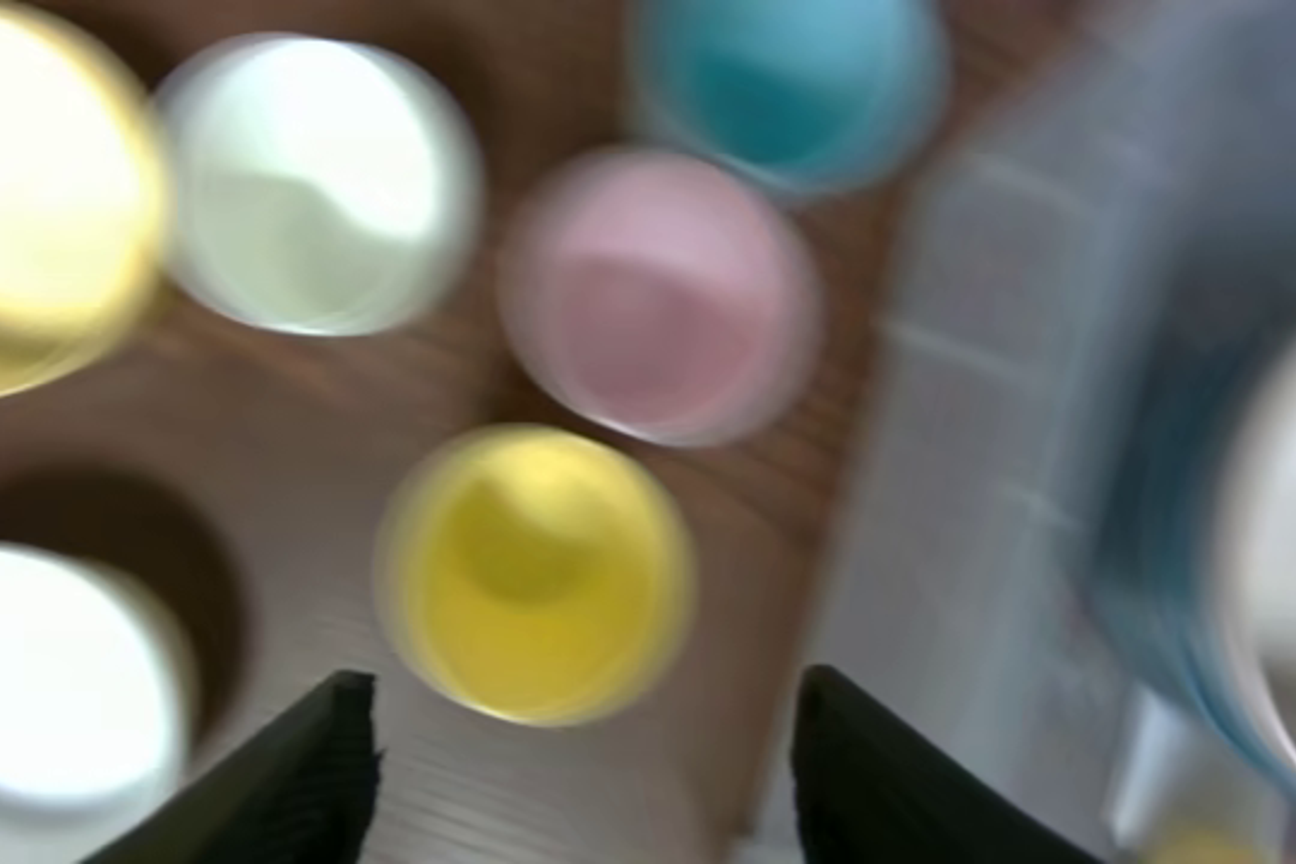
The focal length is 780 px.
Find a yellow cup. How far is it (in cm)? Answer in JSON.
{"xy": [538, 579], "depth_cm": 24.8}
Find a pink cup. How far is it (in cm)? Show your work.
Location: (661, 279)
Endpoints: (615, 428), (712, 169)
Apparent span = sqrt((712 - 615)^2 + (428 - 169)^2) = 277 px
True span ≈ 7.6 cm
Depth = focal length * true span / apparent span = 780 * 7.6 / 277 = 21.4 cm
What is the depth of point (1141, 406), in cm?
31.1
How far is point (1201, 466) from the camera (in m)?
0.23
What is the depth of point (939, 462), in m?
0.30
